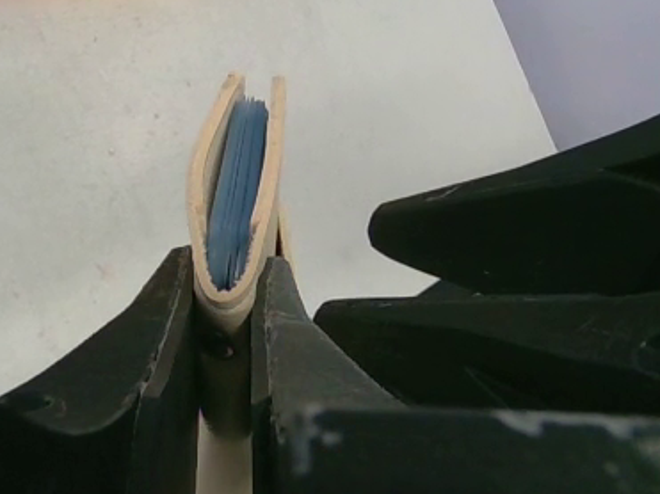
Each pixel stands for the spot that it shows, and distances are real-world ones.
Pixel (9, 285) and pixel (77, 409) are 35 centimetres apart.
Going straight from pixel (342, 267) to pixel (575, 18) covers 40 centimetres.
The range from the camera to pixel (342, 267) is 55 centimetres.
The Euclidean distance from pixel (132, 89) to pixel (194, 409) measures 37 centimetres.
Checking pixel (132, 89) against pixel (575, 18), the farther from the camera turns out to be pixel (575, 18).
